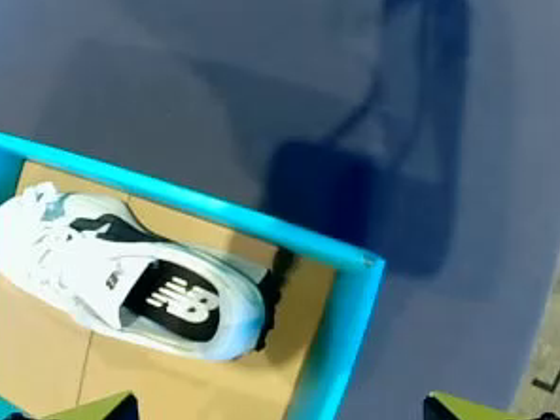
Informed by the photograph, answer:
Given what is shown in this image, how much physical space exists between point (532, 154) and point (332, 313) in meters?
0.289

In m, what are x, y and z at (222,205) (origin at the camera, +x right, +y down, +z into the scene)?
(-0.034, -0.003, 0.234)

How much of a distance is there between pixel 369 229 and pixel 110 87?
0.309m

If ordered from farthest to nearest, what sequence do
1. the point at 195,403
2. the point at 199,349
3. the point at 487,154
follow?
the point at 487,154 → the point at 195,403 → the point at 199,349

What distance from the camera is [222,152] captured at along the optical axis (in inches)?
15.04

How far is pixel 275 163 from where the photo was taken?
14.97 inches

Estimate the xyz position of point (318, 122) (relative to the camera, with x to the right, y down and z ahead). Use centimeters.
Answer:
(3.8, -8.6, 38.4)

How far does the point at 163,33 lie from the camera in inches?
15.71

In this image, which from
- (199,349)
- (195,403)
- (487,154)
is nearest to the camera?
(199,349)

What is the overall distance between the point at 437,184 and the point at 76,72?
0.410 m

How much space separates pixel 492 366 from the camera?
0.354 meters

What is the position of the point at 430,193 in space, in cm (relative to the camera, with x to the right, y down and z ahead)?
(14.8, -1.8, 37.5)

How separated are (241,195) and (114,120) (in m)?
0.160

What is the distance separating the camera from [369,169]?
37.9 cm

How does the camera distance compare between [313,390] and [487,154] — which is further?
[487,154]

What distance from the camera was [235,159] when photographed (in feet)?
1.250

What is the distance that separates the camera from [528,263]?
0.366m

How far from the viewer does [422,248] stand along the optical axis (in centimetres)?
36.9

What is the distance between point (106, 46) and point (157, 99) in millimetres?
103

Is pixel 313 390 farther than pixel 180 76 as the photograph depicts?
No

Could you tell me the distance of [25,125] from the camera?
391mm

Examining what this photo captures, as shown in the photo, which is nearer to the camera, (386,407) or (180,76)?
(386,407)

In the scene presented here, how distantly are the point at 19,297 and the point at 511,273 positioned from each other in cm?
53.1
